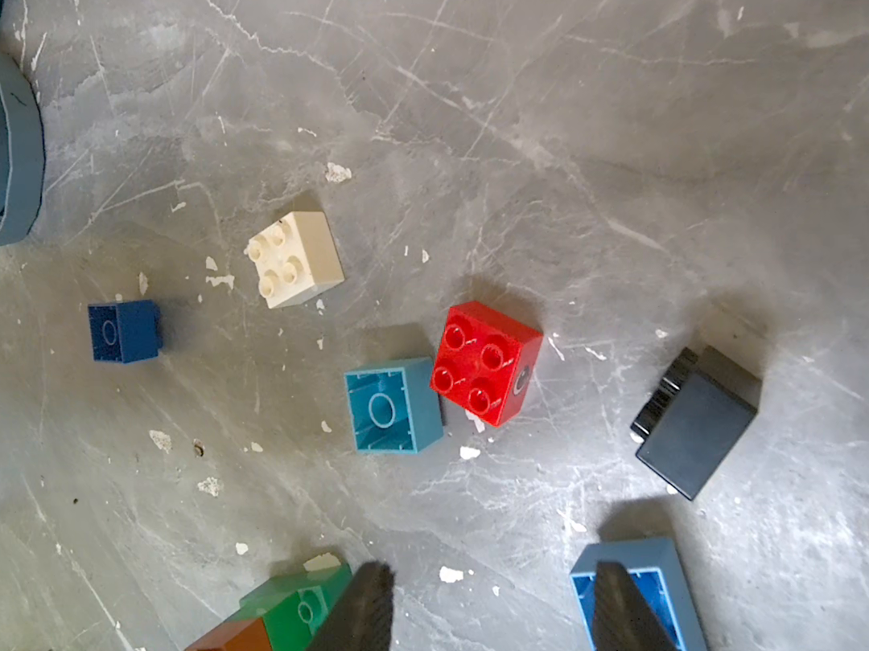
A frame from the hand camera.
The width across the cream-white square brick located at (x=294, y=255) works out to 4 cm.
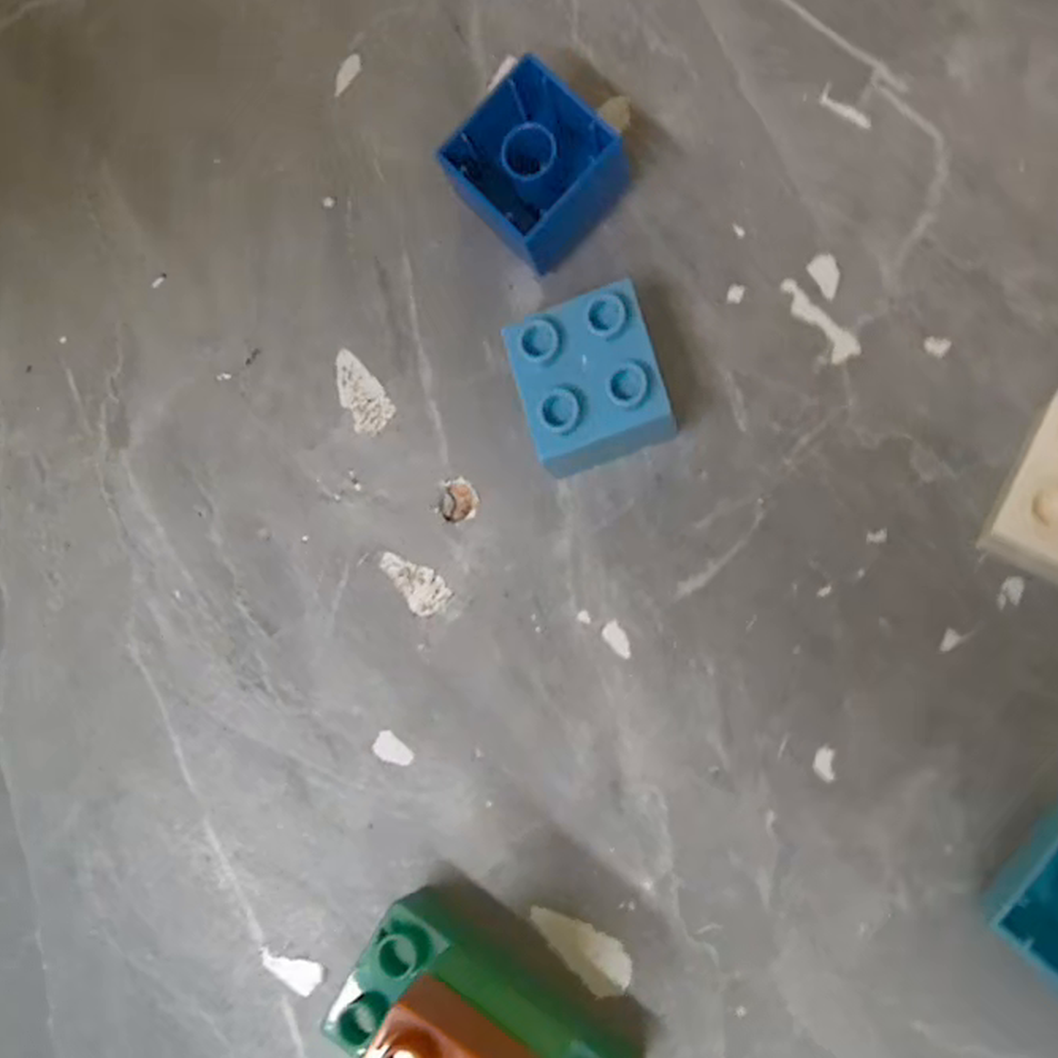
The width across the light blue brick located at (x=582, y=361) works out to 3 cm.
